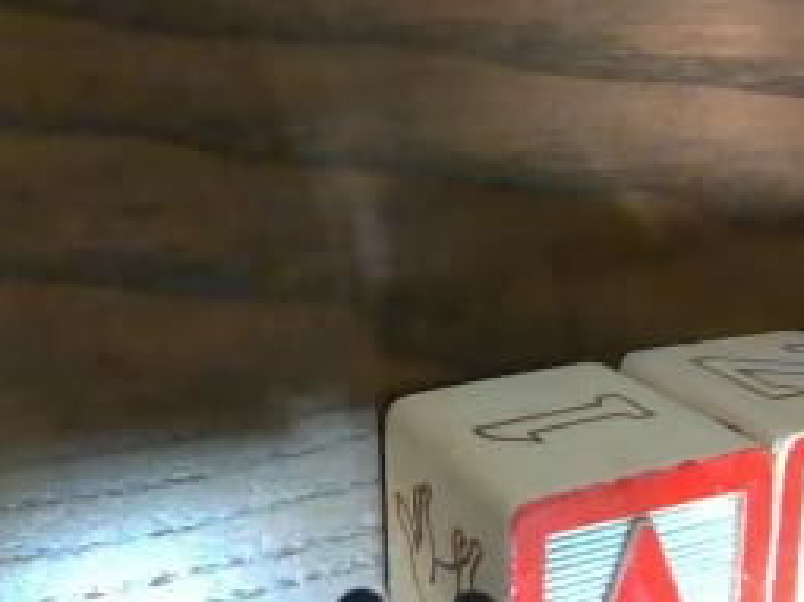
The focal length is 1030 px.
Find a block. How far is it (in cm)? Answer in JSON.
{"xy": [578, 496], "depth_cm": 9.2}
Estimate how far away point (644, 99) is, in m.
0.121
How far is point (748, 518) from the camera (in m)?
0.100
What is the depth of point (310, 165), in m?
0.108
